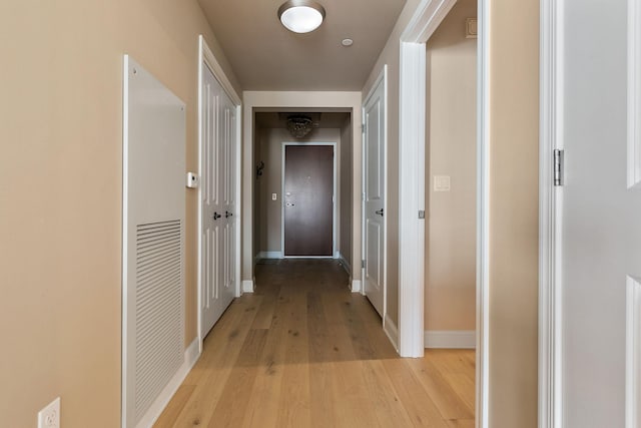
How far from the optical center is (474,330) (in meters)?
2.17

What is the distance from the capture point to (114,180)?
113cm

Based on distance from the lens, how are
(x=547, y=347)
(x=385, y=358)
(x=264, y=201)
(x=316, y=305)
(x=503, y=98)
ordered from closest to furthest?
(x=547, y=347) < (x=503, y=98) < (x=385, y=358) < (x=316, y=305) < (x=264, y=201)

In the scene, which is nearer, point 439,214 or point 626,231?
point 626,231

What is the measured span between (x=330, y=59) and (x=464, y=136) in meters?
1.35

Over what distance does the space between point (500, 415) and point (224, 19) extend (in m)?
2.59

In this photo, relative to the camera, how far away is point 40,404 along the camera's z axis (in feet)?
2.66

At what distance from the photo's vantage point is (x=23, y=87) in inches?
30.1

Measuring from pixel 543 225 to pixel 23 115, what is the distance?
1.32 meters

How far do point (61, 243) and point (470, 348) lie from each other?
7.54 ft

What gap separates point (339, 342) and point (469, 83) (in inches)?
77.3

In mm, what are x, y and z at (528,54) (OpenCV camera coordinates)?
(586, -449, 908)

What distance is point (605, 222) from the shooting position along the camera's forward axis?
0.69 meters

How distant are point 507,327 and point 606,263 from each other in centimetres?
40

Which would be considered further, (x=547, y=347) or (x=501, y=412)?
(x=501, y=412)

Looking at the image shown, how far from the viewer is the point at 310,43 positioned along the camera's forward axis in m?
2.50

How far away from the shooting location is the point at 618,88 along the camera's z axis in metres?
0.66

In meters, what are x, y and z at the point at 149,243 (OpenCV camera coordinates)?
(-0.73, 0.12, 1.38)

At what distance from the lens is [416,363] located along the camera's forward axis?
1.95m

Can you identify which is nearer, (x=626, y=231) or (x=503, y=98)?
(x=626, y=231)

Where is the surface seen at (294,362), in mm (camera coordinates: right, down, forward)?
(-153, 886, 1926)

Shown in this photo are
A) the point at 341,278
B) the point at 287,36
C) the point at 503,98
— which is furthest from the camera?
the point at 341,278

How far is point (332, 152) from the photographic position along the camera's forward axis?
5.76 meters
